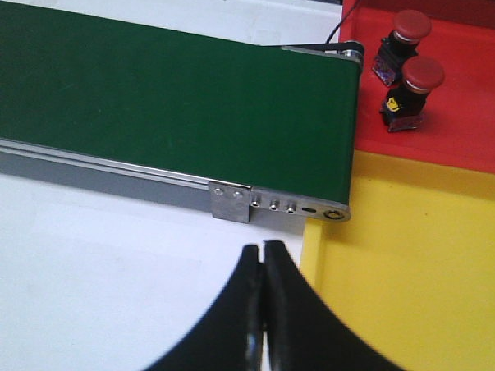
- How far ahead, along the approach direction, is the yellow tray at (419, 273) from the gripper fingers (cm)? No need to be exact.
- Something like 20 centimetres.
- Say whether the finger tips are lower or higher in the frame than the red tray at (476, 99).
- The finger tips are lower in the frame.
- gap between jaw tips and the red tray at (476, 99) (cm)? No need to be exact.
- I'd put it at 43 centimetres.
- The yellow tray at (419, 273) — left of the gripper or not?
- no
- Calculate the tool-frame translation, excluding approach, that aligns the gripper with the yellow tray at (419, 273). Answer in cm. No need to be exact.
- It's 14 centimetres to the right and 14 centimetres down in the gripper's frame.
